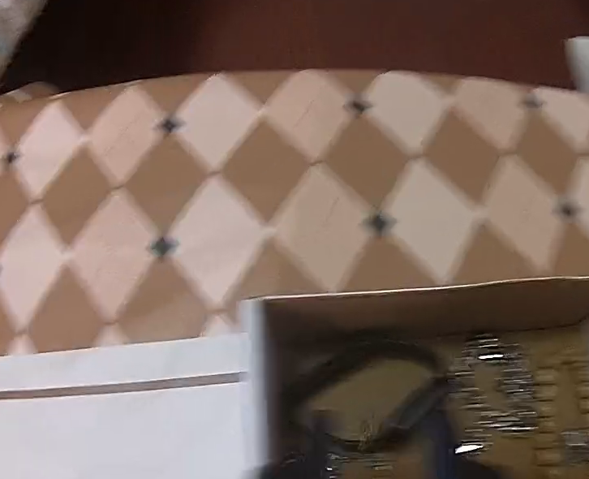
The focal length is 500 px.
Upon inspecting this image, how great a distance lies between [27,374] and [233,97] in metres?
0.21

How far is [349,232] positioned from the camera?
27.3 cm

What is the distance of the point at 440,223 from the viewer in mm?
274

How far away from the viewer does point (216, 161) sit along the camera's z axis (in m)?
0.30

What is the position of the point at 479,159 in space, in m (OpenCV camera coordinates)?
(0.113, -0.052, 0.292)

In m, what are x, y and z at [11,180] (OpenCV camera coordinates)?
(-0.195, -0.044, 0.301)

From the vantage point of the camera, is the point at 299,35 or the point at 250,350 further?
the point at 299,35

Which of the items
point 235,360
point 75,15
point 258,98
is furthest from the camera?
point 75,15

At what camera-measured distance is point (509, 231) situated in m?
0.27

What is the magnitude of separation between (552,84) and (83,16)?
42.68 inches

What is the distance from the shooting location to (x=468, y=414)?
22.6 centimetres

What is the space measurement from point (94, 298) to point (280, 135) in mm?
145

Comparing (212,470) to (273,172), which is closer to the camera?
(212,470)

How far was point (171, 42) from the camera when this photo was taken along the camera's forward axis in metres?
0.99

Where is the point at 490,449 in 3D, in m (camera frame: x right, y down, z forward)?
(0.096, 0.104, 0.218)

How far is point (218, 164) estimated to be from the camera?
0.969 ft

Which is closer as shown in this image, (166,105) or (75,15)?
(166,105)

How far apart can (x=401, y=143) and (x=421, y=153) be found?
0.01m

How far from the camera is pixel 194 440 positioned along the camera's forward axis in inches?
9.02

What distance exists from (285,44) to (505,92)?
740 millimetres

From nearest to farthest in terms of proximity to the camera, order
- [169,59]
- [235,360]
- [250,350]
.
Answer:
[250,350] → [235,360] → [169,59]

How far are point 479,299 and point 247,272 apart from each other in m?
0.12

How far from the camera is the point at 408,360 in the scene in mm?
238
